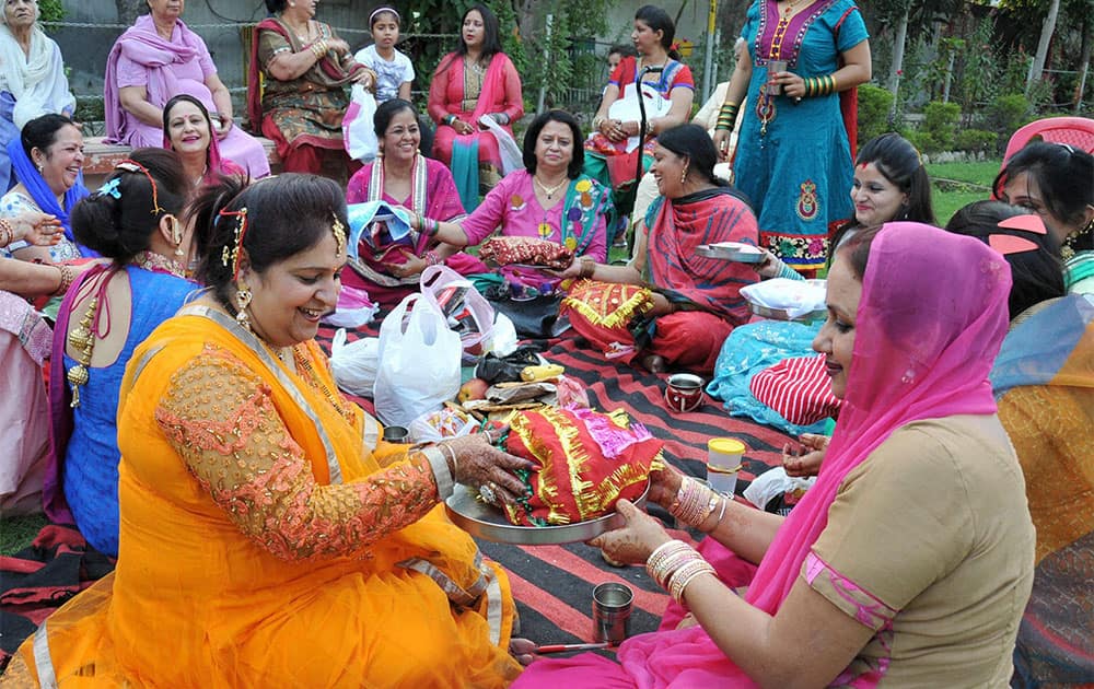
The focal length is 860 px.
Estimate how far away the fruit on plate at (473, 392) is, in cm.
416.0
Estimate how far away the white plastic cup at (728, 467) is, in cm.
330.1
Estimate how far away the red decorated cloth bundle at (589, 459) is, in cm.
208.6
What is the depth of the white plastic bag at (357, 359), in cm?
434.8
